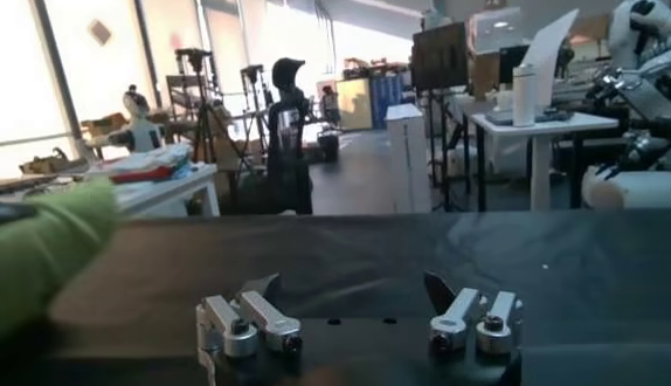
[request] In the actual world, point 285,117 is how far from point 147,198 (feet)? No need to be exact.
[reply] 4 feet
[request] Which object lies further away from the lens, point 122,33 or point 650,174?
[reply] point 122,33
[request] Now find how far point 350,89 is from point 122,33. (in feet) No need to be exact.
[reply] 12 feet
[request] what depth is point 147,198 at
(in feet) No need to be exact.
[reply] 4 feet
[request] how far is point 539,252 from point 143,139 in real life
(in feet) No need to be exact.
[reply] 10 feet
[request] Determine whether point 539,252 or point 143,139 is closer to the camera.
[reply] point 539,252
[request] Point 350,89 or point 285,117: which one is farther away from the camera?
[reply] point 350,89
